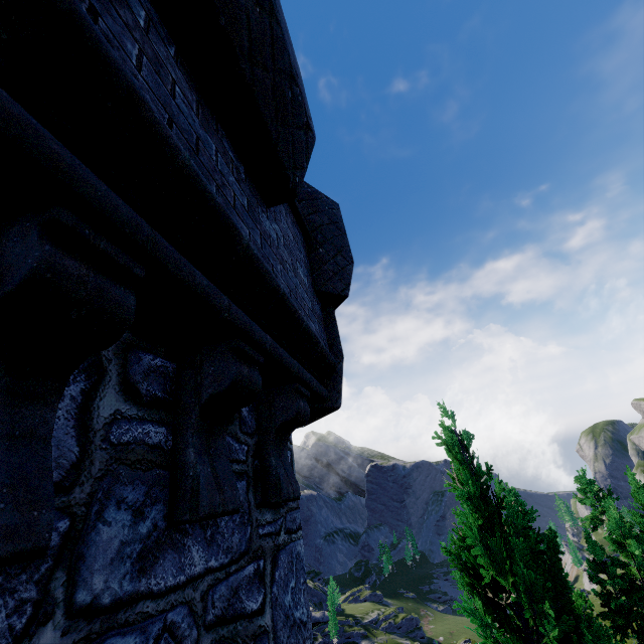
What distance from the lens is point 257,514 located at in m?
2.21

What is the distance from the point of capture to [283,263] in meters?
2.71

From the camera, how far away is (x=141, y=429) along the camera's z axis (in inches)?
56.3

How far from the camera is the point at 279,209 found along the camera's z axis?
10.2 feet

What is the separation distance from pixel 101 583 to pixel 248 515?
43.5 inches

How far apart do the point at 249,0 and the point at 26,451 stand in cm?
234

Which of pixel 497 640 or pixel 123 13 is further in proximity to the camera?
pixel 497 640

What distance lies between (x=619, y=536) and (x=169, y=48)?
3716cm

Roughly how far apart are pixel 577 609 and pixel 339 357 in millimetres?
6334

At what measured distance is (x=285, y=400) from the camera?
102 inches

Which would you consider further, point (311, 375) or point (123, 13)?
point (311, 375)

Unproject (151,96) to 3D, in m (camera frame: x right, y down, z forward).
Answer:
(-0.68, -0.89, 1.27)

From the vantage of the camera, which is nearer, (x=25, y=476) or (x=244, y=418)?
(x=25, y=476)

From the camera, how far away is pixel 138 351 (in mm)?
1530

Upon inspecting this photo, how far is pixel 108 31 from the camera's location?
3.61 feet

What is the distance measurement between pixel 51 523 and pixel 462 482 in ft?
22.8

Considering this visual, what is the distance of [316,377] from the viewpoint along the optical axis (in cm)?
336

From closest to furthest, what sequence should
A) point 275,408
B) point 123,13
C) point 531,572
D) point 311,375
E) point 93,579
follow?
point 93,579, point 123,13, point 275,408, point 311,375, point 531,572

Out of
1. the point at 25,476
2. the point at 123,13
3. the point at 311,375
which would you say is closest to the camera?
the point at 25,476

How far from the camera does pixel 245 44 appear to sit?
5.82 feet

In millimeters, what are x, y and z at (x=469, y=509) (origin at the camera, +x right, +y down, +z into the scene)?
(2652, 3376, 5793)

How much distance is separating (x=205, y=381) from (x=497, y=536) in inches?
239

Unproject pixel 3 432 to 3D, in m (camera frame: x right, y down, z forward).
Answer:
(-0.82, 0.28, 0.83)
